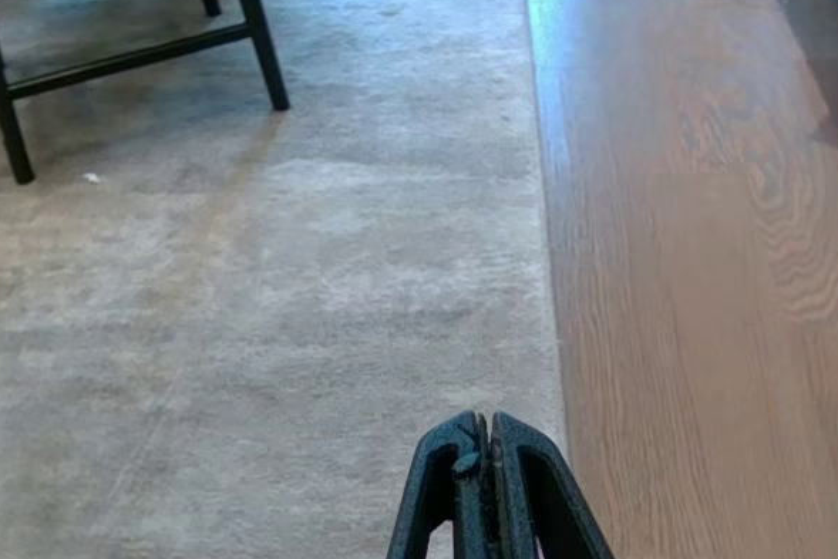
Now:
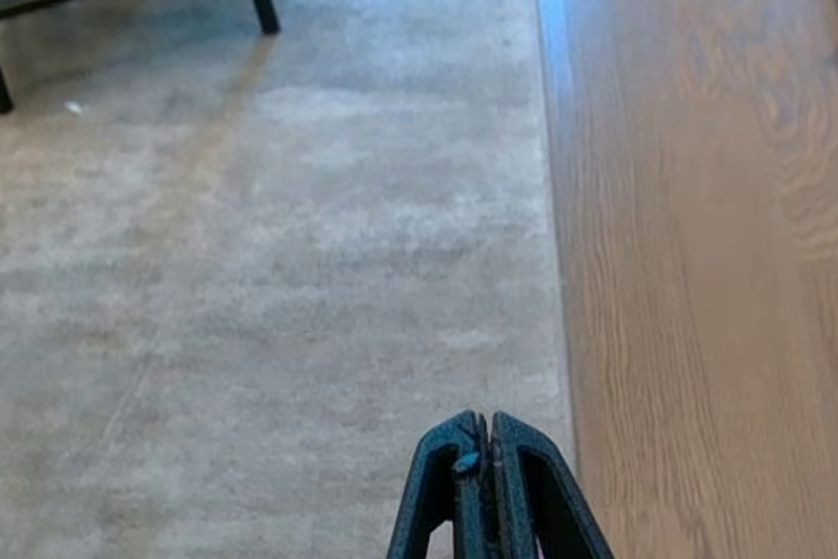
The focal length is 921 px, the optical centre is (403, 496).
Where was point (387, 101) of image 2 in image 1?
[391, 173]
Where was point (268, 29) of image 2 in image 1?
[278, 105]
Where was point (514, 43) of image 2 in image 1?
[512, 119]
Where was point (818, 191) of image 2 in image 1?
[804, 257]
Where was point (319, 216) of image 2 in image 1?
[325, 279]
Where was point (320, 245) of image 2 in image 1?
[327, 306]
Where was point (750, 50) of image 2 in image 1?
[737, 126]
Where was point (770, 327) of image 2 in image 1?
[760, 385]
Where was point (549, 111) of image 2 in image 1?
[546, 182]
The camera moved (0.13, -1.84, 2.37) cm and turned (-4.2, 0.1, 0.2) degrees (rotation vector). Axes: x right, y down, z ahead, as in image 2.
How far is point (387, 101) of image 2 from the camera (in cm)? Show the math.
In image 1: (391, 173)
Lens distortion: small
Corrected for the turn = (391, 173) rotated by (4.2, -0.1, -0.2) degrees = (388, 95)
Disparity in y = 95 - 101 = -6 px, too small to triangulate
Estimated depth: about 122.6 cm
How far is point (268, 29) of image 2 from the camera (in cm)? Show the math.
In image 1: (278, 105)
Lens distortion: small
Corrected for the turn = (278, 105) rotated by (4.2, -0.1, -0.2) degrees = (270, 23)
Disparity in y = 23 - 29 = -6 px, too small to triangulate
Estimated depth: about 134.1 cm
